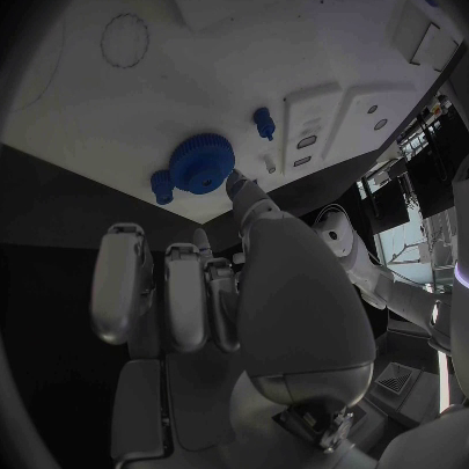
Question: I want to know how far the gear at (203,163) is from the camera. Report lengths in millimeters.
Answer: Estimated at 119 millimeters.

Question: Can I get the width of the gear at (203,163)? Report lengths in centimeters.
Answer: I'd say 5.6 centimeters.

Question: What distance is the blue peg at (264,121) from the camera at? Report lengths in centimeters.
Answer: 10.7 centimeters.

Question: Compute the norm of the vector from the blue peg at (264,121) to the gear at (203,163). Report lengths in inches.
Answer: They're about 2.2 inches apart.

